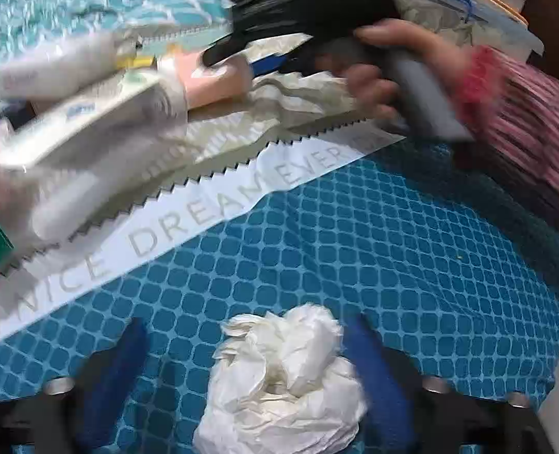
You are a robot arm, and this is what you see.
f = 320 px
Work out how far the surface at (350, 356) is from the camera's viewpoint.
106 mm.
please estimate depth for the surface at (295, 227)
186 mm.
Give me the depth of the surface at (394, 256).
183 mm.
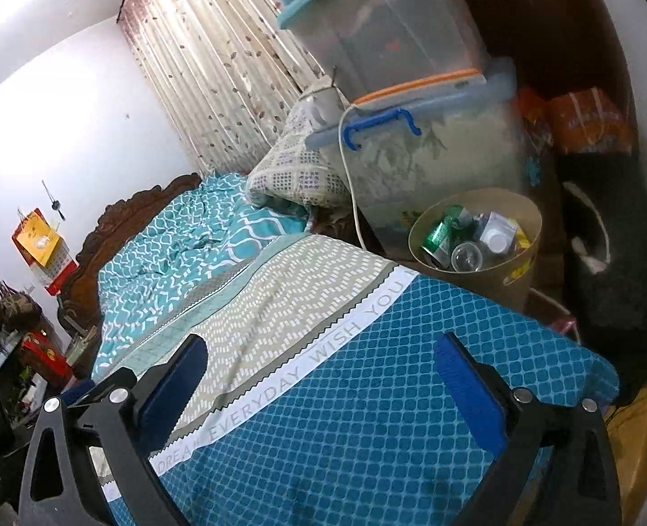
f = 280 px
Work out how far the surface at (529, 175) is from the camera's viewpoint.
691 mm.
please estimate depth for the surface at (316, 452)
207 mm.
Give me the depth of the surface at (144, 186).
1990 mm.
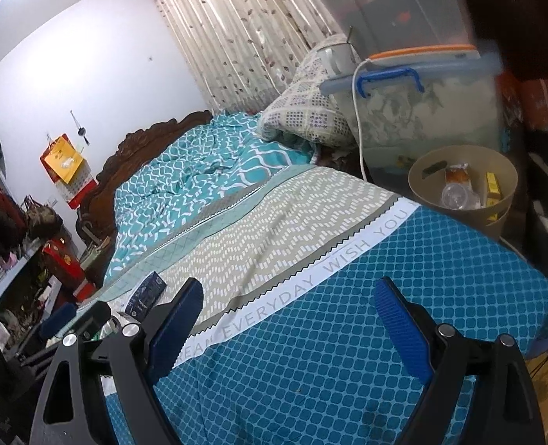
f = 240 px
Work out how far the surface at (211, 56) is from the camera's viewpoint.
1745 mm.
please estimate depth for the surface at (447, 297)
184 mm.
Give me the depth of the surface at (270, 22).
1113 mm.
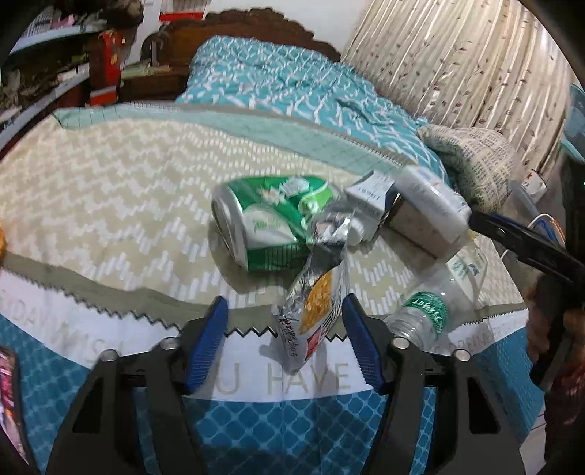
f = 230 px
Work out how far the surface at (143, 246) is from the camera's viewpoint.
154 mm.
please estimate depth for the surface at (355, 210)
211 mm.
Give me the depth of the surface at (227, 177).
242 mm.
